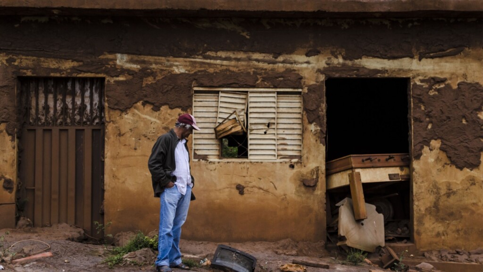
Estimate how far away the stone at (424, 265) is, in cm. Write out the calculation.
Edge pixels: (416, 265), (433, 268)
True size ≈ 25.2 cm
Size in pixels = √((433 − 416)² + (268 − 265)²) = 17 px
Focal length ≈ 520 px
Distance from the camera = focal length × true size ÷ size in pixels = 520 × 25.2 ÷ 17 = 770.8 cm
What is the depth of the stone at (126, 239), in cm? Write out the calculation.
Edge pixels: (113, 243), (135, 233)
True size ≈ 34.6 cm
Size in pixels = √((135 − 113)² + (243 − 233)²) = 24 px
Distance from the camera = focal length × true size ÷ size in pixels = 520 × 34.6 ÷ 24 = 749.7 cm
